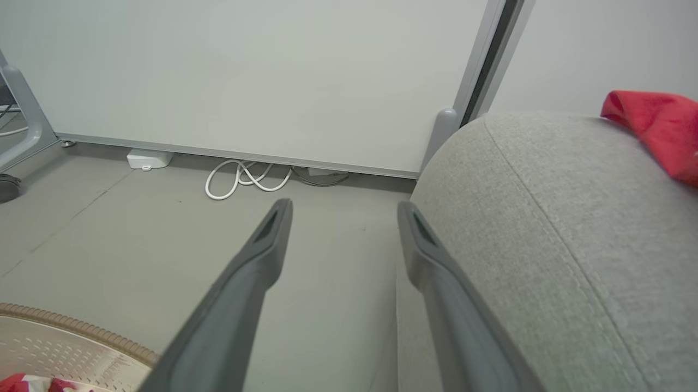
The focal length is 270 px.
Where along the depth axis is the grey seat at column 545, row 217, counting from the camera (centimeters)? 15.1 cm.
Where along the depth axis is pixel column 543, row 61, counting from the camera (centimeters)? 47.0 cm.
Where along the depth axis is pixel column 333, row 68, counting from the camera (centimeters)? 50.7 cm.
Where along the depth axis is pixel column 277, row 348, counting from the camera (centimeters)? 39.2 cm.
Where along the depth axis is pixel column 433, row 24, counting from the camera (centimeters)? 45.1 cm.
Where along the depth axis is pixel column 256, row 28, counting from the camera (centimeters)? 47.3 cm.
